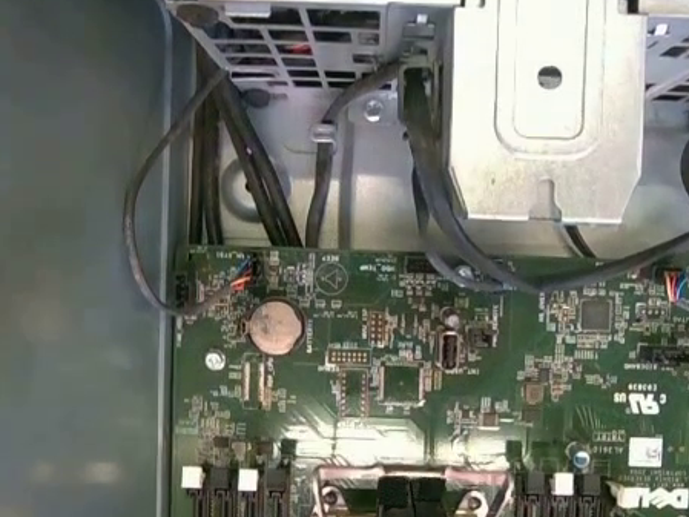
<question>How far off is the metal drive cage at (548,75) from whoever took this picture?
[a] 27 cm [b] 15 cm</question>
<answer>b</answer>
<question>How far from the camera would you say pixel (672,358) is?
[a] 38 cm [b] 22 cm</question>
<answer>b</answer>
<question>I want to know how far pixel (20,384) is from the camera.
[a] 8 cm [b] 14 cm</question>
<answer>b</answer>
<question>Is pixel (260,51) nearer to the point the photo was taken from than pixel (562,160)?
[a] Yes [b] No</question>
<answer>b</answer>
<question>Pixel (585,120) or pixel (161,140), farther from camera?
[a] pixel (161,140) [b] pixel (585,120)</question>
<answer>a</answer>
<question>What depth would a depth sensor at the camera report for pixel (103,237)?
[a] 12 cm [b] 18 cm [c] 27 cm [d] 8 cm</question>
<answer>b</answer>
